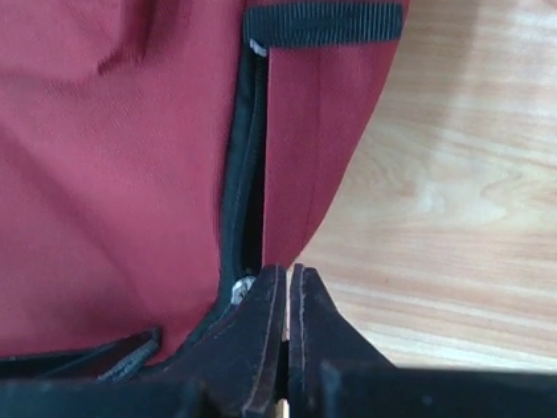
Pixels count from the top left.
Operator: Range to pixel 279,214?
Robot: around 16.9 centimetres
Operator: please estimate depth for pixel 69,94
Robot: around 18.4 centimetres
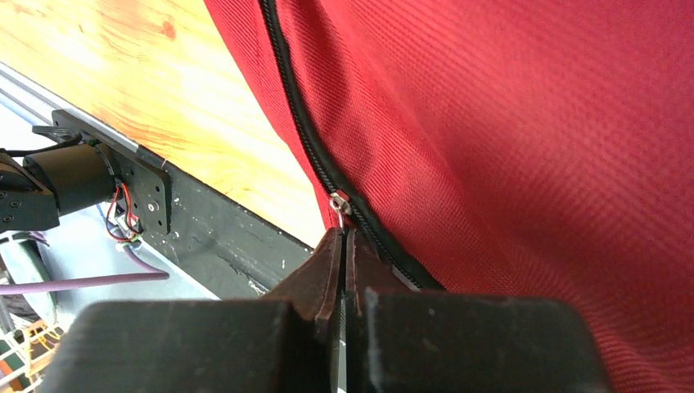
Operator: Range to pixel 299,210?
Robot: around 25.7 centimetres
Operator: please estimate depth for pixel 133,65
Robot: around 30.3 centimetres
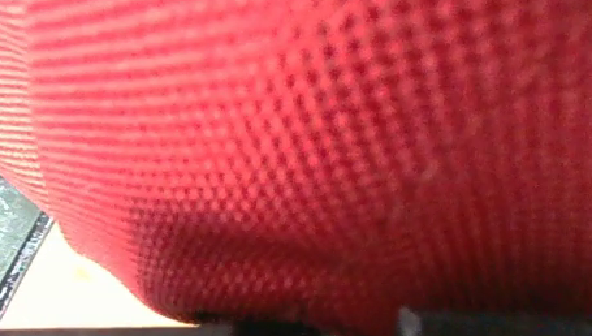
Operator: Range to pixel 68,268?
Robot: around 26.0 centimetres
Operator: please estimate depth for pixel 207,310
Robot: around 7.6 centimetres
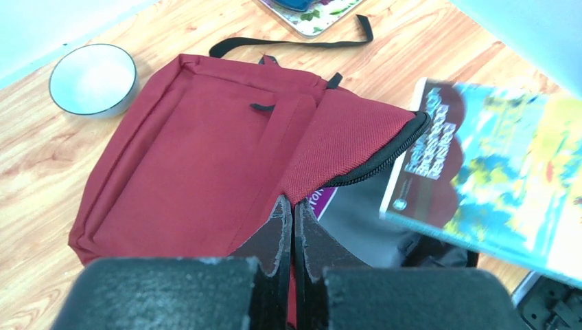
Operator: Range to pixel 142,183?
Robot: around 34.0 centimetres
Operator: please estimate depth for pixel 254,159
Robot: around 35.9 centimetres
